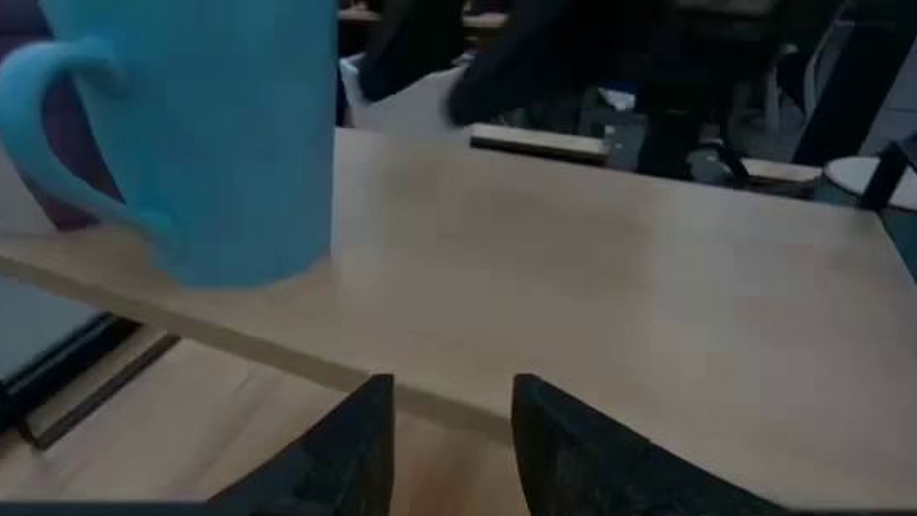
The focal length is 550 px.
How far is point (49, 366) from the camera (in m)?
0.342
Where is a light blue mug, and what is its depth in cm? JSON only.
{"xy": [201, 75], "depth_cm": 14.6}
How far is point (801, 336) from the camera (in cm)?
17.5
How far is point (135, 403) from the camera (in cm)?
34.2
